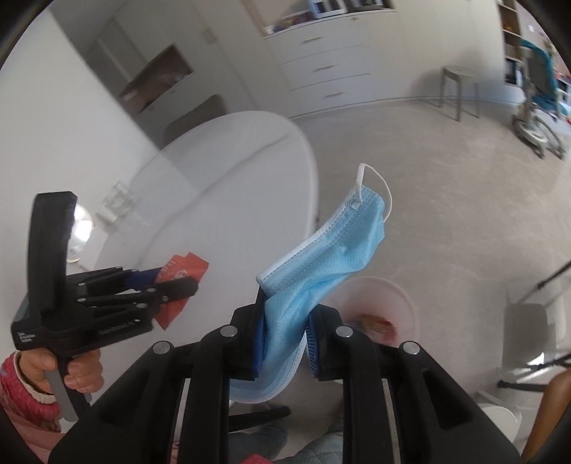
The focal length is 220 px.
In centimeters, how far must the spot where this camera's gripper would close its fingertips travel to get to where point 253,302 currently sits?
20.0

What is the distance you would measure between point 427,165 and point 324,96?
4.018 feet

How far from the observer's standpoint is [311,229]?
343 millimetres

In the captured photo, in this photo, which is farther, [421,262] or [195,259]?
[421,262]

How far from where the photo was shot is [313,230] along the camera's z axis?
1.136 feet

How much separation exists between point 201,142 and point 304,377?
109.1 cm

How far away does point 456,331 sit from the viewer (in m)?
0.676

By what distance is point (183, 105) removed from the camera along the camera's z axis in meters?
2.024

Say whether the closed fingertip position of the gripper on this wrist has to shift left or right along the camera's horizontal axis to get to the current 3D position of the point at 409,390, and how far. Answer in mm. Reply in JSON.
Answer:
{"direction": "right", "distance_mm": 37}

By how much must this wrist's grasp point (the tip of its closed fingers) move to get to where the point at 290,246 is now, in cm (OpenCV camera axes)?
(0.7, -2.0, 21.0)

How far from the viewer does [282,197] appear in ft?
1.326

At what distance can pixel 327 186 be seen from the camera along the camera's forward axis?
4.641 ft

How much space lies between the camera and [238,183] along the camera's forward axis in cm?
48.9

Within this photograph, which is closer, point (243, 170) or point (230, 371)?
point (230, 371)

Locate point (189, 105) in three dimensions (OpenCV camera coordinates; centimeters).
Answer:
(-108.6, -148.9, 202.8)

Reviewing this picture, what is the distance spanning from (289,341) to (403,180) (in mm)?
1382

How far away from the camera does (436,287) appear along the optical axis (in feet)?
2.700

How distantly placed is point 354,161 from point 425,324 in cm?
113.8

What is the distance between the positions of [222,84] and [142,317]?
237.6 centimetres

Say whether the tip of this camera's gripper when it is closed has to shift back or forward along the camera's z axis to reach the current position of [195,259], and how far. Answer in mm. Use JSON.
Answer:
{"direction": "forward", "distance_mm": 79}

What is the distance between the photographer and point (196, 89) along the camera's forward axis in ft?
6.044

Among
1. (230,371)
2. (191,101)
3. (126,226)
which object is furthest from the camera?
(191,101)

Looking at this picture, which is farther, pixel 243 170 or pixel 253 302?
pixel 243 170

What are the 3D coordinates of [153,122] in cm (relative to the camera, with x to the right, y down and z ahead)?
(-171.5, -147.6, 223.2)

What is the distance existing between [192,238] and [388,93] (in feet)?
7.045

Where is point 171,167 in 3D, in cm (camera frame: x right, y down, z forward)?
(-44.9, -27.1, 76.6)

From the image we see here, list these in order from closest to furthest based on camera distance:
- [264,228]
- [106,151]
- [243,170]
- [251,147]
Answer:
1. [264,228]
2. [243,170]
3. [251,147]
4. [106,151]
